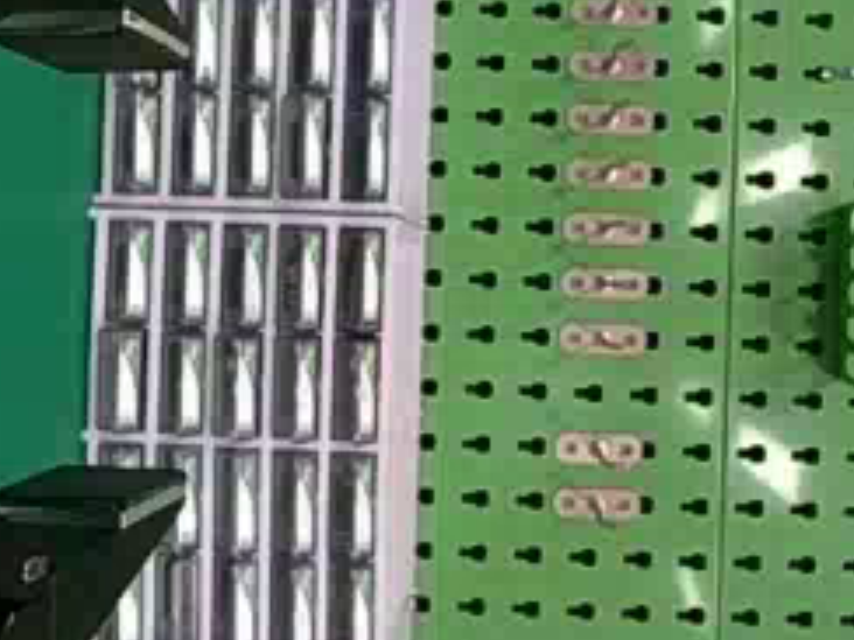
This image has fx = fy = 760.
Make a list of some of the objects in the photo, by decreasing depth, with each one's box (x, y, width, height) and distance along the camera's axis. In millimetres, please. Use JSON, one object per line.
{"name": "silver metal part", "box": [570, 49, 84, 31], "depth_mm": 688}
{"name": "silver metal part", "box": [567, 105, 87, 31], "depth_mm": 687}
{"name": "silver metal part", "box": [567, 157, 87, 35], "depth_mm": 687}
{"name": "silver metal part", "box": [564, 213, 90, 35], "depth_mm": 685}
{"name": "silver metal part", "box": [560, 269, 91, 32], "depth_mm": 684}
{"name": "silver metal part", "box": [560, 322, 88, 35], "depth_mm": 682}
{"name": "silver metal part", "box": [556, 434, 88, 35], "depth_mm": 680}
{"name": "silver metal part", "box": [553, 486, 87, 39], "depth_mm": 679}
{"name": "silver metal part", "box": [161, 336, 49, 98], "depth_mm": 530}

